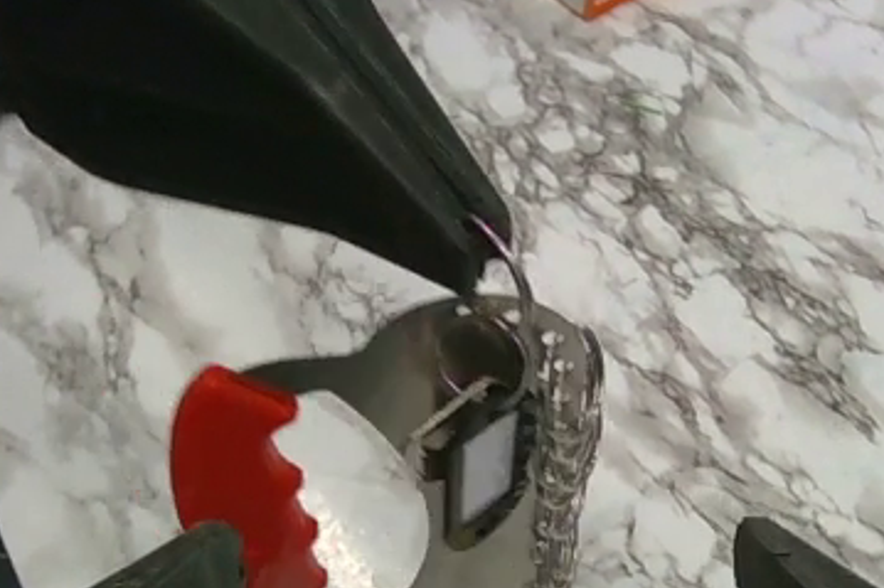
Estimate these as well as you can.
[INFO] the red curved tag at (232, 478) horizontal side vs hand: left
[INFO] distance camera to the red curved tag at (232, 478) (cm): 18
